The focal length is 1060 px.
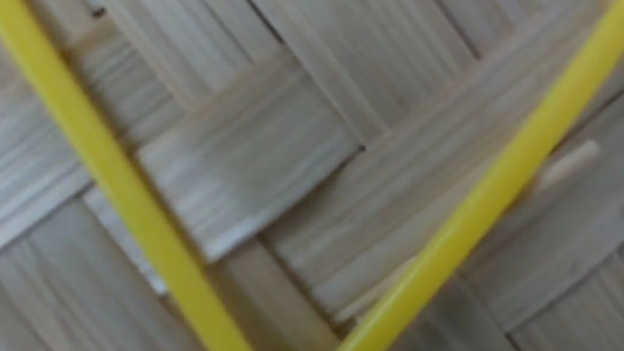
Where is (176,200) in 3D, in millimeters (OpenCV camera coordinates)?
(-14, 3, 111)

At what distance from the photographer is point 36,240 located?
0.110 meters

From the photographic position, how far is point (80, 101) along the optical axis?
10.8cm

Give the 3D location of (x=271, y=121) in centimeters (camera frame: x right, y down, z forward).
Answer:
(-0.4, -0.6, 11.1)

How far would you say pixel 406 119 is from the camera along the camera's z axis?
11.3cm

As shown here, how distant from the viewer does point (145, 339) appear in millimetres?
113

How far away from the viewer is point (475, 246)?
117 millimetres

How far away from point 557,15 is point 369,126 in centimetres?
2.3

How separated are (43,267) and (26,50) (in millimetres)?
23

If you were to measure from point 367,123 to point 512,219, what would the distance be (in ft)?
0.064

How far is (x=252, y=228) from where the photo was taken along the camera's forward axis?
112mm

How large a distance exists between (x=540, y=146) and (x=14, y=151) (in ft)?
0.180

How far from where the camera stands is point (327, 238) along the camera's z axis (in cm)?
11.4

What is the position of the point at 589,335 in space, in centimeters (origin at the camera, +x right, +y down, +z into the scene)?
(3.0, 1.8, 11.9)

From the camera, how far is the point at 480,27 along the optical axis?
0.367 ft

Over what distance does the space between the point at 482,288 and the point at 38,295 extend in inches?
1.89

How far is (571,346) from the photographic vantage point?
0.119 meters

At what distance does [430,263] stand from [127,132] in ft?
0.114
